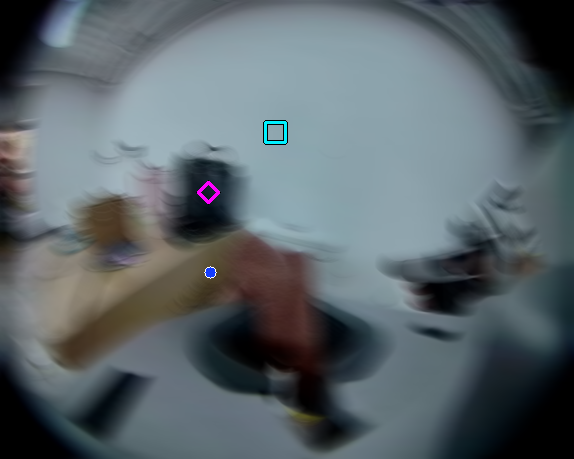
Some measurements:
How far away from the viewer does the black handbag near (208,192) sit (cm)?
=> Approx. 46.5 centimetres.
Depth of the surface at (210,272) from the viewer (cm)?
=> Approx. 50.1 centimetres.
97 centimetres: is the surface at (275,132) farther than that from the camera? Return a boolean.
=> False
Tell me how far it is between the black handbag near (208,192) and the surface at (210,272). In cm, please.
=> Approx. 32.6 centimetres.
